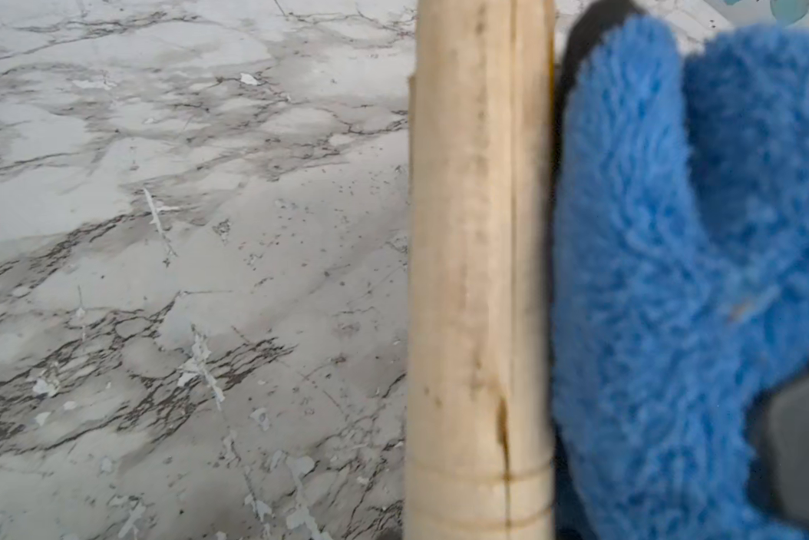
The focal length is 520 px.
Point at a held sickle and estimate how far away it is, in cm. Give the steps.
Position in the image: (476, 271)
Opposite edges: (409, 253), (548, 253)
Apparent size = 548 − 409 = 139 px
True size ≈ 1.8 cm
Depth = focal length × true size ÷ apparent size = 520 × 1.8 ÷ 139 = 6.7 cm
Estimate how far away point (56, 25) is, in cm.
31.9
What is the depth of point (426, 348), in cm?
6.8
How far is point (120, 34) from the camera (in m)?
0.327
